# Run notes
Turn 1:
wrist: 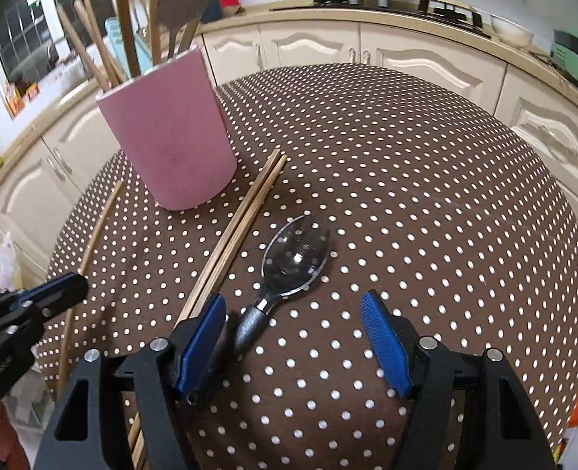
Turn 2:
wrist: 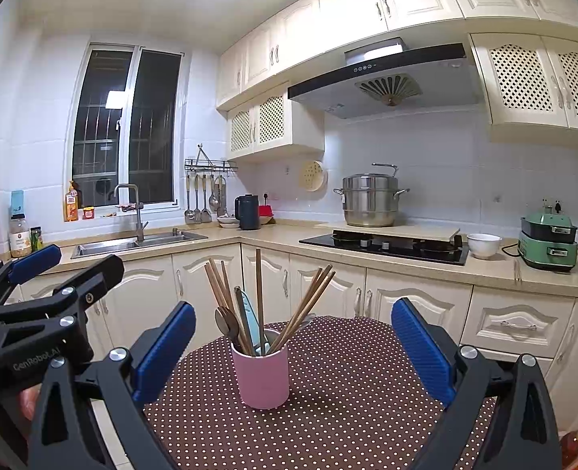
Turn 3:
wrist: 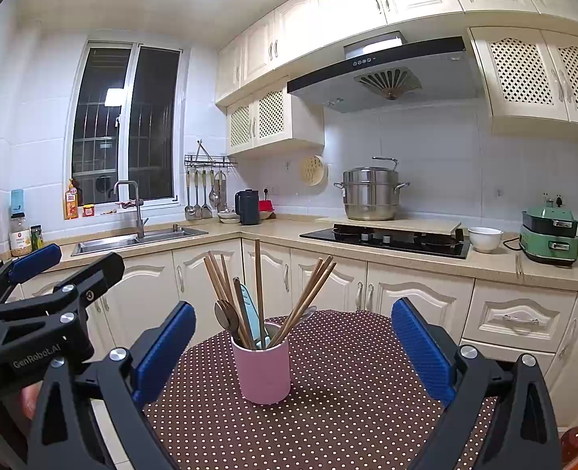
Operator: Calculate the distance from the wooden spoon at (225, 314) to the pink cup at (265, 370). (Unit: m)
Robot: About 0.097 m.
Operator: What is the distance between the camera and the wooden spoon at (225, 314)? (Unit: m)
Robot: 0.332 m from the camera.
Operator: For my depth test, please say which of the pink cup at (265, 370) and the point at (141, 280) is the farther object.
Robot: I'd go with the point at (141, 280).
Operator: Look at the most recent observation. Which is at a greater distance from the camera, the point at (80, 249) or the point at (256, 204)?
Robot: The point at (256, 204).
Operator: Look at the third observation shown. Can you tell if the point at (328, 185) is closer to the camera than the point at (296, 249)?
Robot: Nope.
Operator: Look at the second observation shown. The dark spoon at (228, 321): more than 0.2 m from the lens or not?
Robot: Yep.
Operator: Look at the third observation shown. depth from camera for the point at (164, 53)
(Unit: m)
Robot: Its depth is about 1.449 m.
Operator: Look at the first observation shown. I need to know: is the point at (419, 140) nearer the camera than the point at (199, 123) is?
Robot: Nope.
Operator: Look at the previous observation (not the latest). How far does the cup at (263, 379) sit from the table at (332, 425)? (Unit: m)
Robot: 0.123 m or so.
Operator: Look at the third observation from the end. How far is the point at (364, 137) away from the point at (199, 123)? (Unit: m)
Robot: Estimated: 0.142 m.
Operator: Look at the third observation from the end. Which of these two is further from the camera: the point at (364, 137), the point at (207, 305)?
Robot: Looks like the point at (364, 137).
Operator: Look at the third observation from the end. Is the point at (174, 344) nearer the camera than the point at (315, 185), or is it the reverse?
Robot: The point at (174, 344), by the look of it.
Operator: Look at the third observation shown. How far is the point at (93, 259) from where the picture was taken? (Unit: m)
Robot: It's about 0.859 m away.
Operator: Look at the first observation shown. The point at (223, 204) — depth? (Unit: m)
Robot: I'd say 0.178 m.
